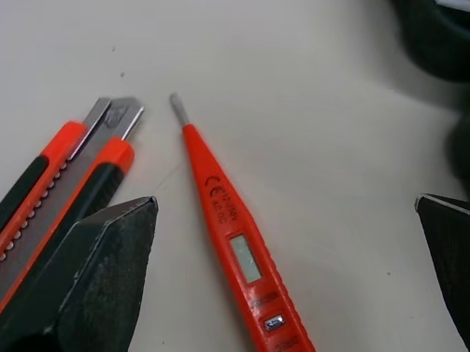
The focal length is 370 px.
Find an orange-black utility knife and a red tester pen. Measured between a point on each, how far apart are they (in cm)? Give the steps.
Orange-black utility knife: at (60, 180), depth ≈ 15.0 cm
Red tester pen: at (242, 260), depth ≈ 13.5 cm
Gap across the image ≈ 8.2 cm
Depth gap = 15.0 - 13.5 = 1.5 cm
Distance = sqrt(gap across the image^2 + depth gap^2) = sqrt(8.2^2 + 1.5^2) = 8.3 cm
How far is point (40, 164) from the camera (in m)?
0.149
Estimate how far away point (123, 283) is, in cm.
7.4
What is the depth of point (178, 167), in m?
0.154
